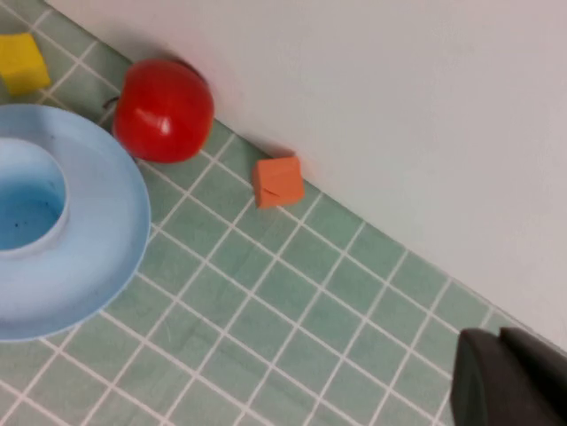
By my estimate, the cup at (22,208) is 440 millimetres from the camera.
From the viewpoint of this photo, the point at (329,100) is 373 millimetres away.
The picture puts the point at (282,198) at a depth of 469 millimetres.
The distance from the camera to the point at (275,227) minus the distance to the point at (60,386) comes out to 82 millimetres.
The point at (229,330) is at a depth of 454 millimetres.
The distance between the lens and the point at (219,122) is 507 millimetres.
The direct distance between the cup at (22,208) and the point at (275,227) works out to 213 millimetres.
